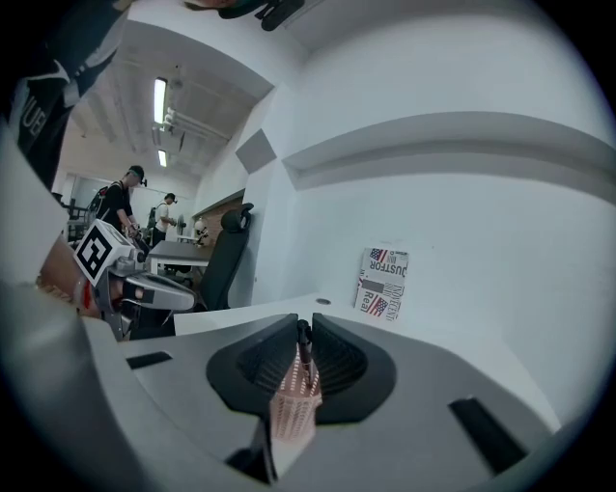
Operator: Give me the range from the camera to the spot at <316, 288>. (Unit: centimeters)
Robot: 74.8 cm
Operator: Estimate the camera's range to the spot at <180, 195>. (Unit: centimeters)
Robot: 415.1 cm
Operator: What is the distance between the camera and the spot at <252, 270> in centimeters?
Robot: 81.3 cm
Operator: The spot at <239, 217> — depth in centimeters?
Robot: 71.3 cm
Operator: I'm trying to figure out if the spot at <338, 255> or the spot at <268, 305> is closer to the camera. Which?
Robot: the spot at <268, 305>
Operator: How far are the spot at <375, 314> and the spot at <180, 195> from each other in centimeters?
Robot: 647.4 cm
Operator: i need the depth for the spot at <375, 314>
(Unit: centimeters)
Robot: 51.0 cm
Operator: how far away is the spot at <338, 255> from the spot at <252, 270>
(Unit: centimeters)
Robot: 49.5 cm
